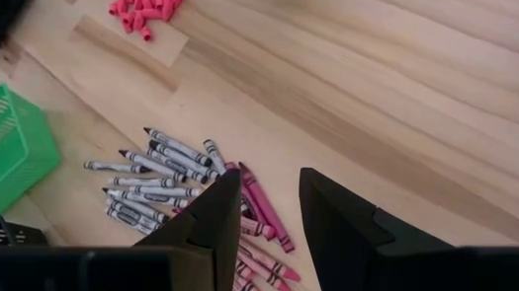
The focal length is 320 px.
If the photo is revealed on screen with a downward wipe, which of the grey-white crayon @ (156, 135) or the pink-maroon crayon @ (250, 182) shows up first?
the grey-white crayon
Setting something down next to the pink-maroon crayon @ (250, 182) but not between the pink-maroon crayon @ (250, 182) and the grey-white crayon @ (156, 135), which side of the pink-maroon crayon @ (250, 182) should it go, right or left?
right
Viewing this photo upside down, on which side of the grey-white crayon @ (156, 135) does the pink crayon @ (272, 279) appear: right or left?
left
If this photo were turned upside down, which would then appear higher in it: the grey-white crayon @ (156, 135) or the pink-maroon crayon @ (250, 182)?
the pink-maroon crayon
